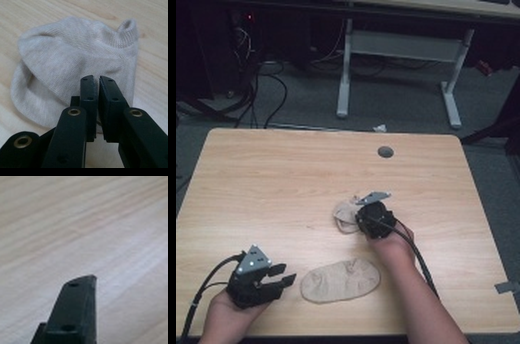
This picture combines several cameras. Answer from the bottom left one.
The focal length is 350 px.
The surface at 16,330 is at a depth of 14.6cm.
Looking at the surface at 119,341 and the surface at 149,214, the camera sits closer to the surface at 119,341.
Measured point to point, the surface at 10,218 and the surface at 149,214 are 7.4cm apart.
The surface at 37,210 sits 18.6cm from the camera.
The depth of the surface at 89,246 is 17.4cm.
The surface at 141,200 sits 19.4cm from the camera.
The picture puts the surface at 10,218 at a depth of 18.3cm.
